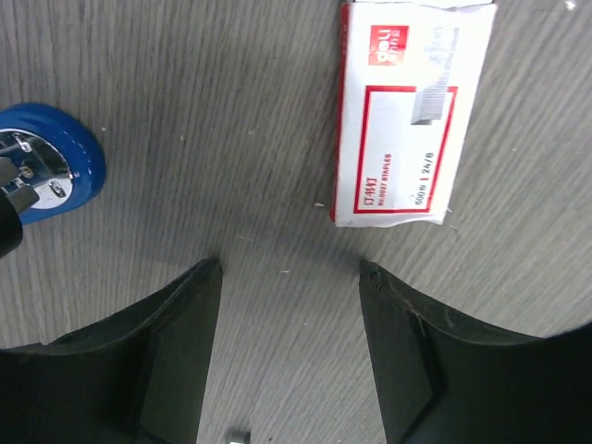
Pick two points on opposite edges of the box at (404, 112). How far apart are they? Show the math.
Actual span ≈ 3.9 cm
Edge pixels: (339, 109), (469, 116)
Span in the image = √((469 − 339)² + (116 − 109)²) = 130 px
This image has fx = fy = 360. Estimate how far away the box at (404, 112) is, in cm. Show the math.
Distance from the camera = focal length × actual span / span in the image = 360 × 3.9 / 130 = 10.8 cm
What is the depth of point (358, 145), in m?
0.112
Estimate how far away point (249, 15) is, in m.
0.103
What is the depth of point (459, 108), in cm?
10.6
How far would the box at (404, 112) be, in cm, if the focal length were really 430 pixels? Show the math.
Distance from the camera = focal length × actual span / span in the image = 430 × 3.9 / 130 = 12.9 cm
